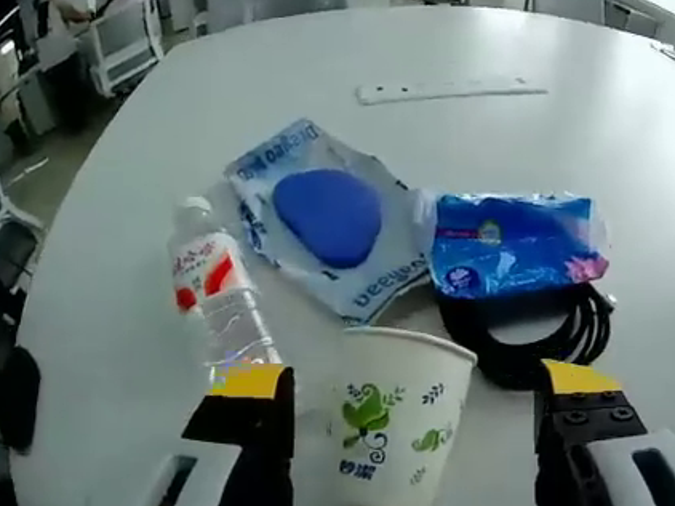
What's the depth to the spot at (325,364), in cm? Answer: The camera is 21 cm from the spot at (325,364).
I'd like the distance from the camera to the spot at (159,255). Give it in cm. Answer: I'd say 28 cm.
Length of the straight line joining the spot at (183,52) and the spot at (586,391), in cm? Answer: Approximately 95 cm.
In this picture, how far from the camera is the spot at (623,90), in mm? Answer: It's roughly 408 mm from the lens.
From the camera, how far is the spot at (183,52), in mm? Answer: I'd estimate 690 mm.
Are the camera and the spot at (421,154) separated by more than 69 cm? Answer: no
